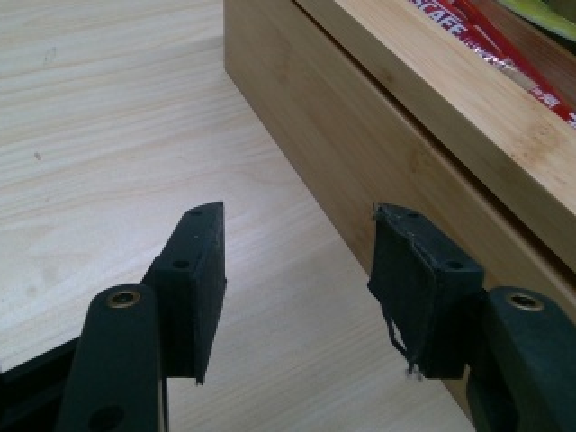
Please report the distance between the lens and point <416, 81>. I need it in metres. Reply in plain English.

The estimated depth of point <416, 81> from the camera is 0.113 metres.

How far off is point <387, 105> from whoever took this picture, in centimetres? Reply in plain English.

The distance between the lens and point <387, 105> is 12.5 centimetres.

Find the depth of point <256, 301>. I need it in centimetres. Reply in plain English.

Point <256, 301> sits 16.1 centimetres from the camera.

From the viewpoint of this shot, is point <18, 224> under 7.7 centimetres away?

No.

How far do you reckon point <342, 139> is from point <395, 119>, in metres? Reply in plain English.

distance from point <342, 139> to point <395, 119> is roughly 0.032 metres

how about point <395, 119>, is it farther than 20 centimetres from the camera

No.

